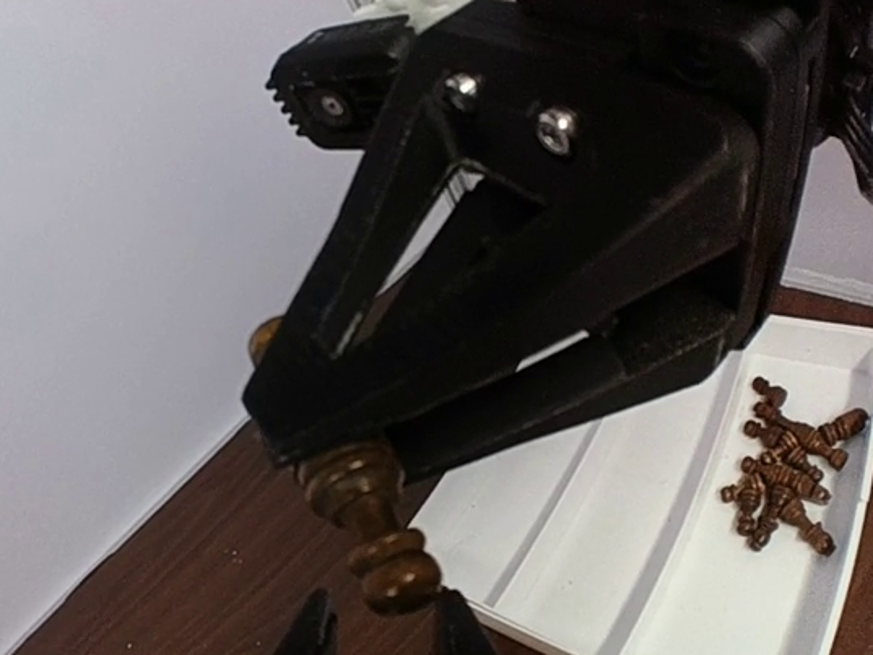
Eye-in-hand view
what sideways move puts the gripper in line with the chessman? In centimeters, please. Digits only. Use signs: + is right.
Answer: 24.4
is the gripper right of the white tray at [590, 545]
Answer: no
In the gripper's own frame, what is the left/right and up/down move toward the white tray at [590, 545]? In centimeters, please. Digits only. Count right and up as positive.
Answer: [13.3, -17.0]
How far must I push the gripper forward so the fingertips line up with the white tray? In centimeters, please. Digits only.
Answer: 17.1
